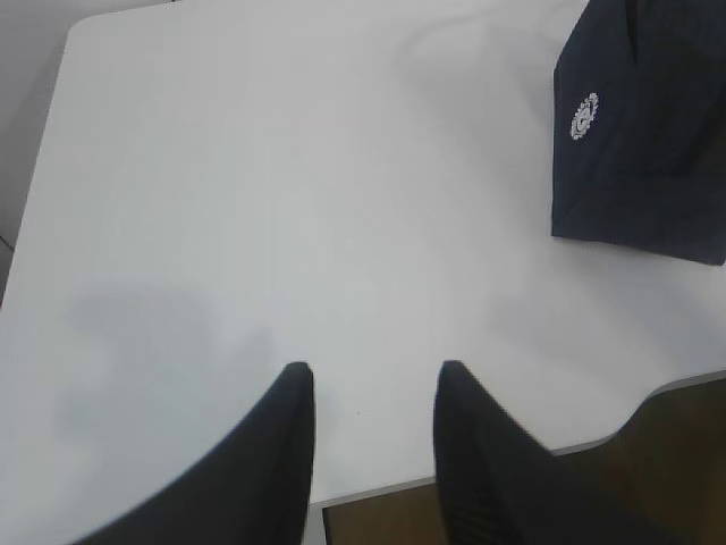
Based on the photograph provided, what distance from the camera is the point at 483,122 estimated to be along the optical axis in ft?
1.695

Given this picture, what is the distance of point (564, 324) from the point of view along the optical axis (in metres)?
0.379

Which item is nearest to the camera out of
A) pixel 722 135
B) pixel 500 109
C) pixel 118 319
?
pixel 722 135

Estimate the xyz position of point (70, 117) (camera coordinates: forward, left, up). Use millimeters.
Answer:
(568, 295, 138)

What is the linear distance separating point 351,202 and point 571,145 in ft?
0.575

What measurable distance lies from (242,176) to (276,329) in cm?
16.5

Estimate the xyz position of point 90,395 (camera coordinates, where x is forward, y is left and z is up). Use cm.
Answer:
(37.5, 18.1, -9.4)

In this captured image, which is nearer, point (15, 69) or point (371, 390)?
point (371, 390)

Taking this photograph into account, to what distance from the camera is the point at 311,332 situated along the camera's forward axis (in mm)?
392

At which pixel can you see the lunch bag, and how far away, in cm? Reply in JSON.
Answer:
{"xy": [641, 126], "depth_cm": 32.4}

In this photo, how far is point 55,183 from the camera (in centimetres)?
50.9

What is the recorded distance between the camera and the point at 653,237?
0.393 meters

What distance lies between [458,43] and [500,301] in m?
0.330

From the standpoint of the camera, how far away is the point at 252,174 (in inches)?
19.57

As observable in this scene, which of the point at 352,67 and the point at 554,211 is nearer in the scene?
the point at 554,211

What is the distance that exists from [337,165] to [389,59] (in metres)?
0.167

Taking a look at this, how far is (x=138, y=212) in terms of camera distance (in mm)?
478

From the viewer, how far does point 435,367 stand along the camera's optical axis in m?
0.367
